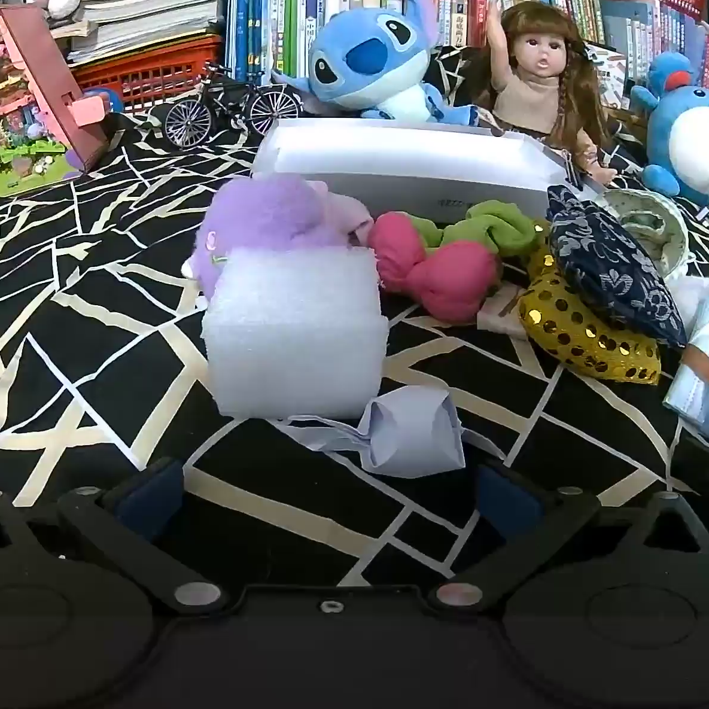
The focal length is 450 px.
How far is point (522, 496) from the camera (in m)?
0.099
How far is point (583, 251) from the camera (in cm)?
15.2
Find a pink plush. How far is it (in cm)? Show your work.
Pixel: (452, 280)
Endpoints: (369, 246), (486, 292)
Span in pixels = √((486 - 369)² + (292 - 246)²) = 126 px
True span ≈ 6.2 cm
Depth = focal length × true span / span in pixels = 450 × 6.2 / 126 = 22.1 cm
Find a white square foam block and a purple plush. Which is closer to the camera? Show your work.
White square foam block: at (295, 326), depth ≈ 14.6 cm
Purple plush: at (265, 213), depth ≈ 19.7 cm
Comparison: 14.6 < 19.7
Closer to the camera: white square foam block
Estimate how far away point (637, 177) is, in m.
0.494
